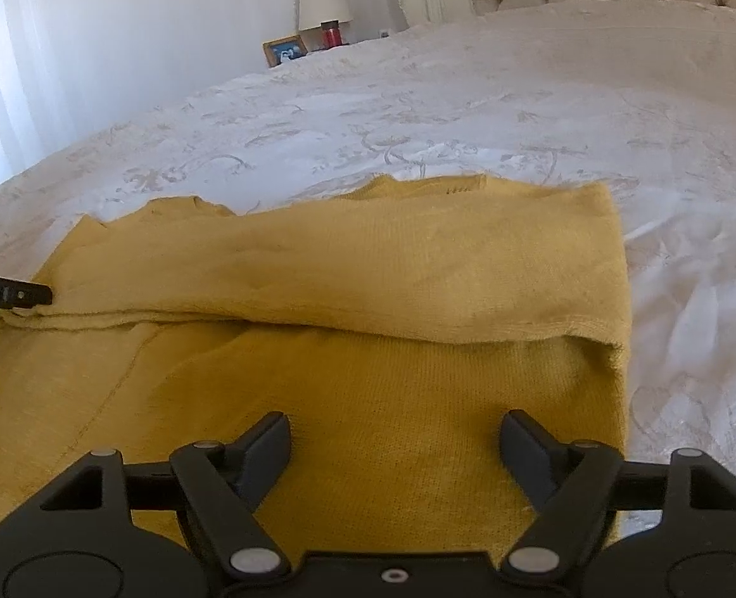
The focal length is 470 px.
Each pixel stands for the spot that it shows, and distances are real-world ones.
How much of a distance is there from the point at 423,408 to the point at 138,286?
0.584ft

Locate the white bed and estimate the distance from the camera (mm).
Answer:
[709,165], 250 mm

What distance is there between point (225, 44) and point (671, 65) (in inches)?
56.18

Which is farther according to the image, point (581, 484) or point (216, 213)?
point (216, 213)

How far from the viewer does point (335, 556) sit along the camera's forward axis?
0.06 metres

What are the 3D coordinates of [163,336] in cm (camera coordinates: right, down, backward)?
(-9.0, 1.6, -19.2)

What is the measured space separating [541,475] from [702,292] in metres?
0.12

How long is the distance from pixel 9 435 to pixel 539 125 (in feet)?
1.36

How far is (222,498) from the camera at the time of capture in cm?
7.1

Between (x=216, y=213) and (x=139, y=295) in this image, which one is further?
(x=216, y=213)

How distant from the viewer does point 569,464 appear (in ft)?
0.28

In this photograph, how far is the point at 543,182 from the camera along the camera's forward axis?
26.1 centimetres

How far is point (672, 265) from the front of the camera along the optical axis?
174mm

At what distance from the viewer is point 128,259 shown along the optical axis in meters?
0.27

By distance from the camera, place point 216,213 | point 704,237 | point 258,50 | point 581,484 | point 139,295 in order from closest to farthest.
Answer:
point 581,484, point 704,237, point 139,295, point 216,213, point 258,50

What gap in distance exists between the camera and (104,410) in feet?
0.52

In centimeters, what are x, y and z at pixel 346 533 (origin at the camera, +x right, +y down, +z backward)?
(-0.6, 5.9, -10.8)

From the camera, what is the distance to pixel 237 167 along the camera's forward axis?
0.39m
